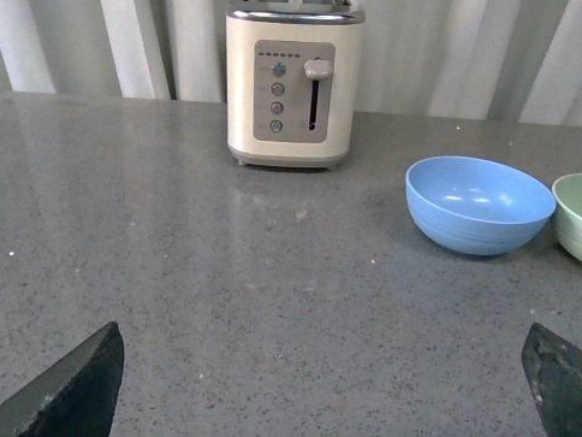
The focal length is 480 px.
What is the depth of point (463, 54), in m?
0.716
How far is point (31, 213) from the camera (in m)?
0.489
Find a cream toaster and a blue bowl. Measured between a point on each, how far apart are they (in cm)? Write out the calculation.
Cream toaster: pixel (294, 39), depth ≈ 49.3 cm
Blue bowl: pixel (481, 207), depth ≈ 50.2 cm
Gap across the image ≈ 26.2 cm
Depth gap = 50.2 - 49.3 = 0.9 cm
Distance = √(gap across the image² + depth gap²) = √(26.2² + 0.9²) = 26.2 cm
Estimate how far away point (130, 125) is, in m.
0.714
